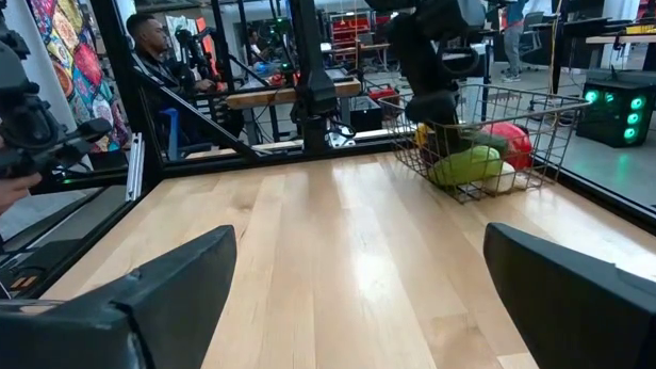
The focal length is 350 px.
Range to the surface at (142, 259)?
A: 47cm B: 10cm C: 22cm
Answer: A
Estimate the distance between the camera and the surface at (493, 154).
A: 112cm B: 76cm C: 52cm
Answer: C
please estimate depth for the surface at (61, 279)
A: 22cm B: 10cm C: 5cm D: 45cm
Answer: D
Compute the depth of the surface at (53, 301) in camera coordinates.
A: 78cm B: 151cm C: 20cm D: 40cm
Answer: D
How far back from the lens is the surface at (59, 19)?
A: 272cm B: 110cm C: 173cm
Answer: A
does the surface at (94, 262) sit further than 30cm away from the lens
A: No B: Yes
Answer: B
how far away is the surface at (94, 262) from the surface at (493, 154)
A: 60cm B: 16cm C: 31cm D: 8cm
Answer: A
